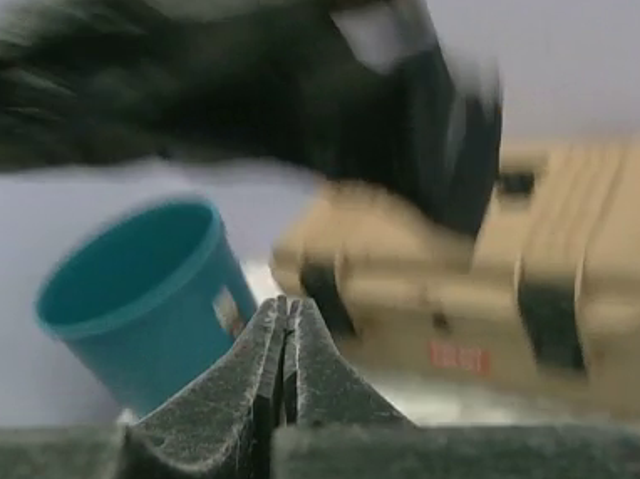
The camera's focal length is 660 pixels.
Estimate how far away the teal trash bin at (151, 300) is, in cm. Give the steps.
Real span: about 20.6 cm
Edges: (79, 357), (226, 243)
Apparent span = sqrt((226 - 79)^2 + (357 - 243)^2) = 186 px
Depth = focal length * real span / apparent span = 660 * 20.6 / 186 = 73.1 cm
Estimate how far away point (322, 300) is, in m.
0.771
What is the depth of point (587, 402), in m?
0.647
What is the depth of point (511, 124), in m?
0.741
